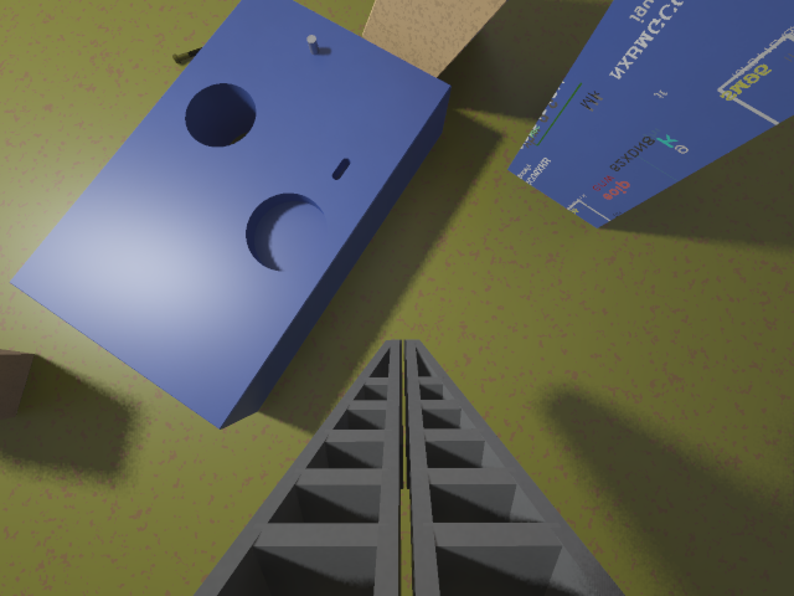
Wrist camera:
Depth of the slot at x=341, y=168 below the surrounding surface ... 0.6 cm
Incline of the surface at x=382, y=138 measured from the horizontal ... 0°
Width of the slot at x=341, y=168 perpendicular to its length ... 0.4 cm
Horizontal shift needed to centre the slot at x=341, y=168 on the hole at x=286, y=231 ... 3.9 cm
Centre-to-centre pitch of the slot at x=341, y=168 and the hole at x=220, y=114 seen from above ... 6.5 cm
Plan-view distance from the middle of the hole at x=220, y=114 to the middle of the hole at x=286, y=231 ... 6.8 cm
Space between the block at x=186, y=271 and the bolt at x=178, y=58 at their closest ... 3.5 cm
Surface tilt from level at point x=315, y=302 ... 90°
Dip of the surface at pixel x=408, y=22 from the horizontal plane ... 90°
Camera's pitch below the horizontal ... 82°
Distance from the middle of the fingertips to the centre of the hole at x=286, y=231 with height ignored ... 7.5 cm
